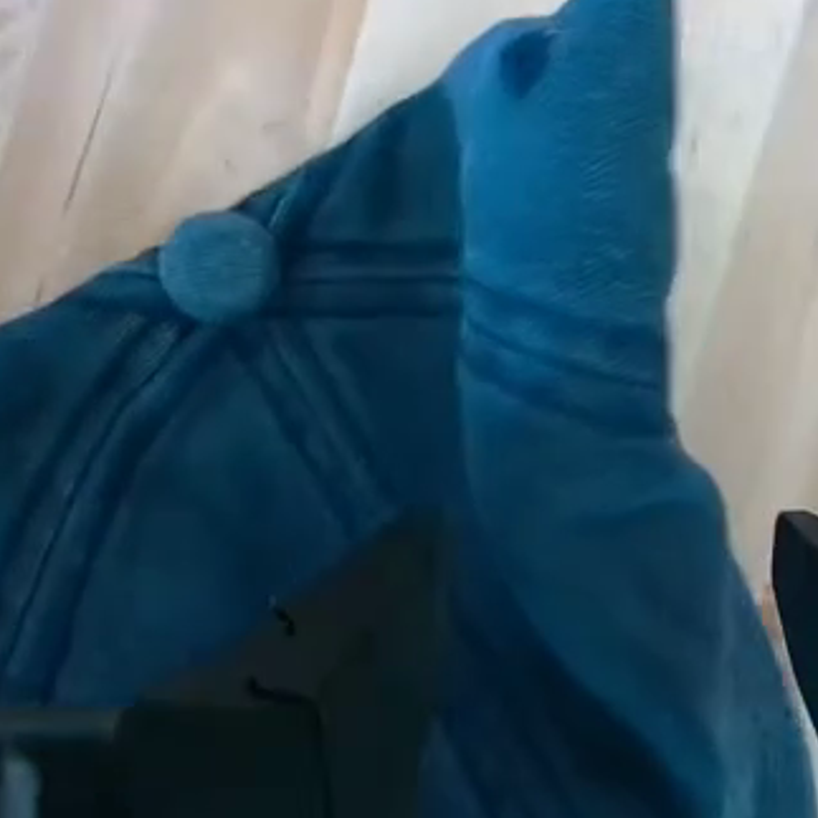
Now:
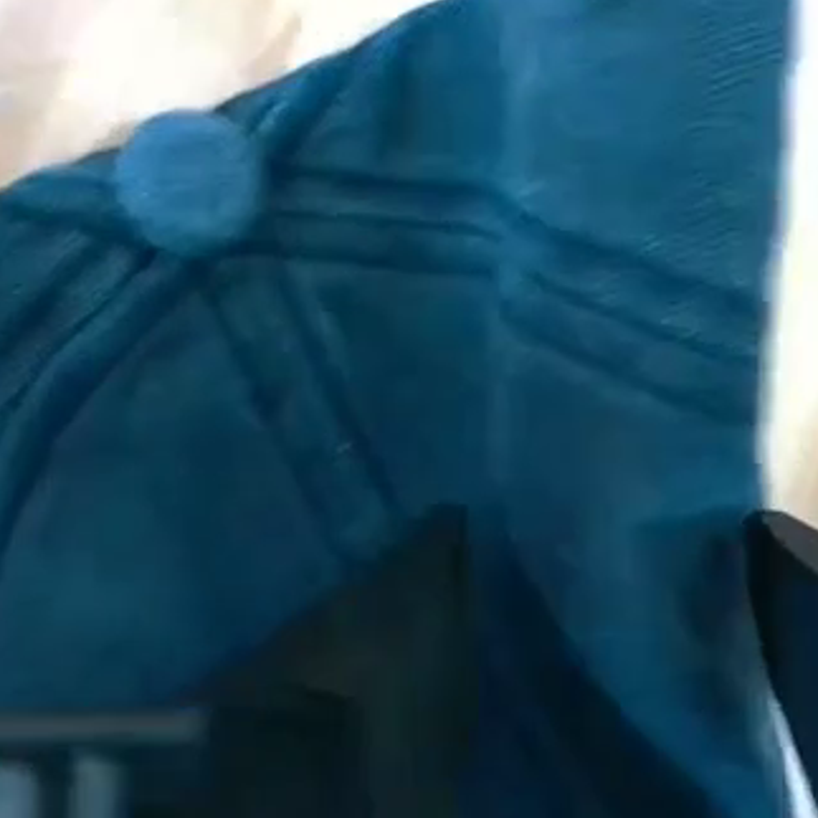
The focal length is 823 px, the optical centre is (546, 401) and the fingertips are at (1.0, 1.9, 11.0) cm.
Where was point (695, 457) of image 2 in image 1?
[614, 464]
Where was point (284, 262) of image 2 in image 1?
[300, 320]
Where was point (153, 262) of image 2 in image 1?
[194, 330]
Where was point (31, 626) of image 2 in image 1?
[116, 615]
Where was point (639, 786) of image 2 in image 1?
[615, 774]
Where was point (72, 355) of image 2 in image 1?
[139, 407]
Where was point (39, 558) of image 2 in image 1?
[120, 563]
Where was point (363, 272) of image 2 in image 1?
[366, 322]
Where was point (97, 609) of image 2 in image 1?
[168, 601]
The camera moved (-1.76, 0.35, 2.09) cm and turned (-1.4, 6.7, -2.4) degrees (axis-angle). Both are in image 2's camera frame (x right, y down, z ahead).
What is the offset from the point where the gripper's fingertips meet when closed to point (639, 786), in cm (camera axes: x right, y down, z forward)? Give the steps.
Same point in image 1: (615, 774)
Lens distortion: small
Without the rotation = (615, 774) rotated by (1.4, -6.7, 2.4) degrees = (503, 750)
Parallax in x = 503 - 639 = -136 px
Pixels from centre = 503 - 546 = -43 px
Depth = (focal length * move right - pixels from centre * move ahead) / parallax = (823 * (-1.76) - (-43) * 2.09) / (-136) = (-1448.48 - (-89.87)) / (-136) = -1358.61 / (-136) = 10.0 cm
Right of the camera = (x - centre x) * depth / focal length = (639 - 546) * 10.0 / 823 = 1.1 cm
Down from the camera = (y - centre y) * depth / focal length = (786 - 401) * 10.0 / 823 = 4.7 cm
From the fingertips = (right, down, depth) - fingertips = (1.1, 4.7, 10.0) - (1.0, 1.9, 11.0) = (0.1, 2.8, -1.0) cm
Between the fingers? no
